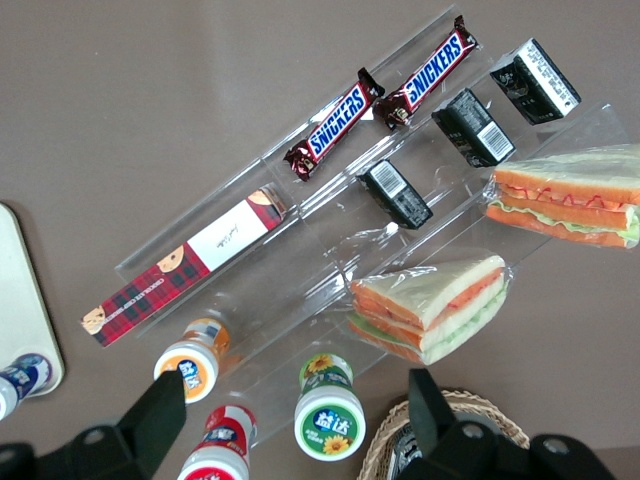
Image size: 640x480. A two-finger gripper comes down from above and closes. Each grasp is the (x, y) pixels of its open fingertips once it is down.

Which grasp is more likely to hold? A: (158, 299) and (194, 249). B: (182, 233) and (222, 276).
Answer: B

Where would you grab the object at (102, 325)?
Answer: [[172, 242], [207, 287]]

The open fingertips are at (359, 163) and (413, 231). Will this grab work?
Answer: No

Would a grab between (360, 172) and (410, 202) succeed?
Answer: No

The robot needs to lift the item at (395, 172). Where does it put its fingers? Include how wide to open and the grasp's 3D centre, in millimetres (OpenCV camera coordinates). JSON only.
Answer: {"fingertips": [[371, 212], [411, 175]], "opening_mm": 54, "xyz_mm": [67, -46, 387]}

